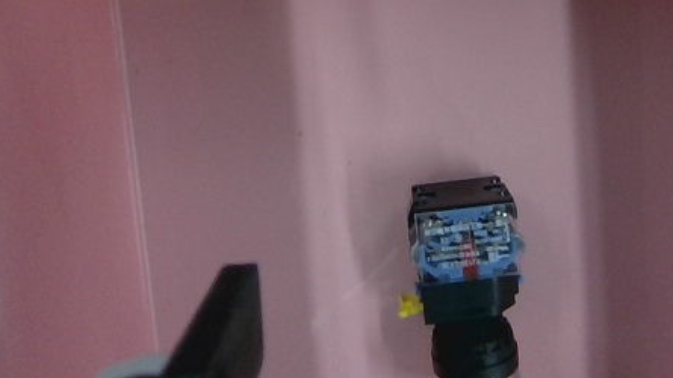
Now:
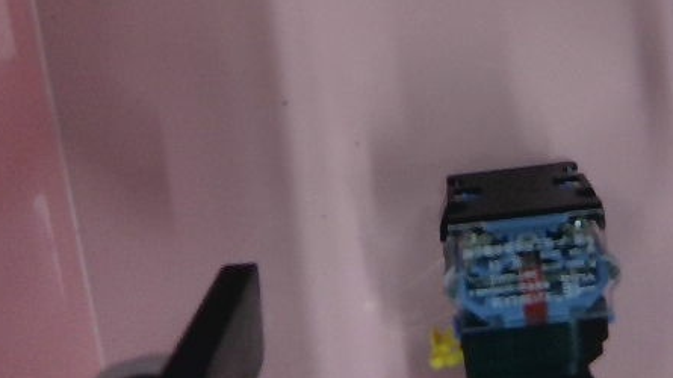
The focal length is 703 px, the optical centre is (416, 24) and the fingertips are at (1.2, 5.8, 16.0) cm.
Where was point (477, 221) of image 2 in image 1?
[433, 211]
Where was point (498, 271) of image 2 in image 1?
[446, 244]
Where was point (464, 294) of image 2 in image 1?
[424, 260]
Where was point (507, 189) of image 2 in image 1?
[452, 192]
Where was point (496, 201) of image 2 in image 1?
[445, 199]
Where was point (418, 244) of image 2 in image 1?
[390, 234]
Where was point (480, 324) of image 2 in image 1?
[434, 280]
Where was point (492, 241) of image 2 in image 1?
[442, 224]
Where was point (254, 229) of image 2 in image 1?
[273, 222]
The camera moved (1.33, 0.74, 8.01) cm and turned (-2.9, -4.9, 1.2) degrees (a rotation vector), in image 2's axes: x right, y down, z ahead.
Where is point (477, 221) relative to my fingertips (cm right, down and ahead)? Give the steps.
Match in image 1: (433, 211)
Lens distortion: small
Corrected for the turn = (433, 211) rotated by (2.9, 4.9, -1.2) degrees = (496, 173)
Parallax in y = 173 - 221 = -48 px
Pixels from centre = 173 - 24 = 149 px
Depth = (focal length · move down - pixels from centre · move ahead) / parallax = (703 · 0.74 - 149 · 8.01) / (-48) = (520.22 - 1193.49) / (-48) = -673.27 / (-48) = 14.0 cm
Right of the camera = (x - centre x) · depth / focal length = (477 - 416) · 14.0 / 703 = 1.2 cm
Down from the camera = (y - centre y) · depth / focal length = (221 - 24) · 14.0 / 703 = 3.9 cm
From the fingertips = (right, down, depth) - fingertips = (1.2, 3.9, 14.0) - (1.2, 5.8, 16.0) = (0.0, -1.9, -2.0) cm
Between the fingers? no
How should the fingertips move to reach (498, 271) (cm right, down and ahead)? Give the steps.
Match in image 1: (446, 244)
Lens distortion: small
Corrected for the turn = (446, 244) rotated by (2.9, 4.9, -1.2) degrees = (510, 206)
Parallax in y = 206 - 271 = -65 px
Pixels from centre = 206 - 24 = 182 px
Depth = (focal length · move down - pixels from centre · move ahead) / parallax = (703 · 0.74 - 182 · 8.01) / (-65) = (520.22 - 1457.82) / (-65) = -937.6 / (-65) = 14.4 cm
Right of the camera = (x - centre x) · depth / focal length = (498 - 416) · 14.4 / 703 = 1.7 cm
Down from the camera = (y - centre y) · depth / focal length = (271 - 24) · 14.4 / 703 = 5.1 cm
From the fingertips = (right, down, depth) - fingertips = (1.7, 5.1, 14.4) - (1.2, 5.8, 16.0) = (0.5, -0.7, -1.6) cm
Between the fingers? yes
